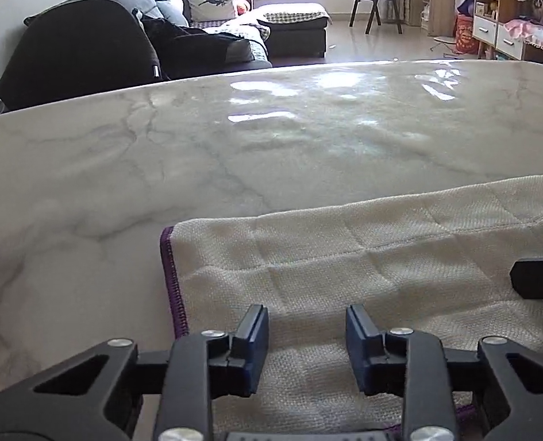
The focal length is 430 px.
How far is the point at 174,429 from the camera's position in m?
0.064

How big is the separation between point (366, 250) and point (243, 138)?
175 mm

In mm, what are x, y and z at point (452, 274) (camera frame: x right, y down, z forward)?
(84, 26, 186)

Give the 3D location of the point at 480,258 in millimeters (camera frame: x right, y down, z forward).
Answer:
(102, 19, 192)

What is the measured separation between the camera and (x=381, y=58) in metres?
3.231

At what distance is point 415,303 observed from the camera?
175 millimetres

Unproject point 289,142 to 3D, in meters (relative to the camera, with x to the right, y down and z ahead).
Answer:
(0.014, -0.061, 0.331)

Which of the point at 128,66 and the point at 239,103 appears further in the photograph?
the point at 128,66

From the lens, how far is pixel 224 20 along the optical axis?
293.2 cm

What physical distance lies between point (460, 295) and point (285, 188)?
13.7 centimetres

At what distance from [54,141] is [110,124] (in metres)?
0.060

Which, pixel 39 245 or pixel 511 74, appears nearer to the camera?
pixel 39 245

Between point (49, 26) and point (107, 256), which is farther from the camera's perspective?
point (49, 26)

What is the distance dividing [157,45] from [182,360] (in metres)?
1.296

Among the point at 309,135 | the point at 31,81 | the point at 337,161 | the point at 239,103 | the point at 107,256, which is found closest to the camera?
the point at 107,256

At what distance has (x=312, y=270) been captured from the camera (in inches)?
7.78

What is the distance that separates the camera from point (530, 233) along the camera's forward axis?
201 millimetres

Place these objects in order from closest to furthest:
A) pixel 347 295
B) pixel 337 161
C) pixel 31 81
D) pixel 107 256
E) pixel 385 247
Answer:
pixel 347 295, pixel 385 247, pixel 107 256, pixel 337 161, pixel 31 81

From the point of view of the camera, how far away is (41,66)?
96.1cm

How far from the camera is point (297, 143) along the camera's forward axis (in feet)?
1.073

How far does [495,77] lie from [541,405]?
50.2cm

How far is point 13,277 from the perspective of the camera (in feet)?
0.722

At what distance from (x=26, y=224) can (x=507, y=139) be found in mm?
380
